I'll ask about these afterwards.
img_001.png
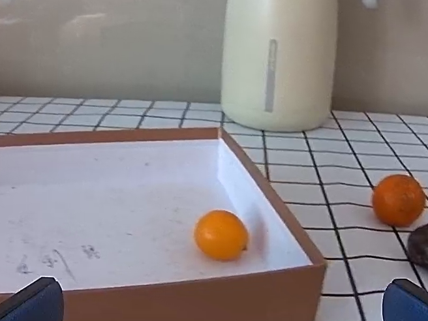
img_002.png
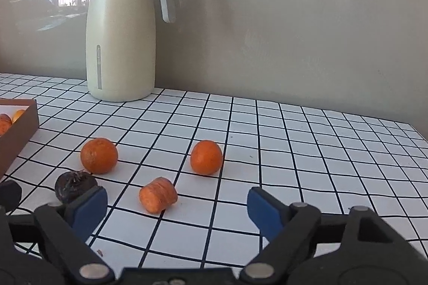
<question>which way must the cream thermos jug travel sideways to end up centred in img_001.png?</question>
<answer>left</answer>
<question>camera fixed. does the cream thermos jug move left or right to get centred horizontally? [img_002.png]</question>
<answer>right</answer>
